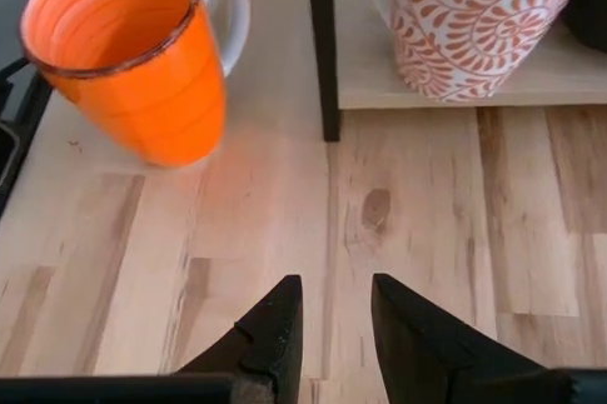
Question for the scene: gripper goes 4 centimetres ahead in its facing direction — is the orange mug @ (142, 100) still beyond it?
yes

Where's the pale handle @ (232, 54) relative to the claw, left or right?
left

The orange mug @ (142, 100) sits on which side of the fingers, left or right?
left

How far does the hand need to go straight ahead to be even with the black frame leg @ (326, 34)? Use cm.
8.8 centimetres

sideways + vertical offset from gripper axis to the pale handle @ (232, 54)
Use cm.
left: 5.2 centimetres / up: 6.5 centimetres

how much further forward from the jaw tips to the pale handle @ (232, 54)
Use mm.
165 millimetres

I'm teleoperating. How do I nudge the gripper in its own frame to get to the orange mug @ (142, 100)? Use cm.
left: 8.7 centimetres / up: 4.3 centimetres / forward: 10.5 centimetres

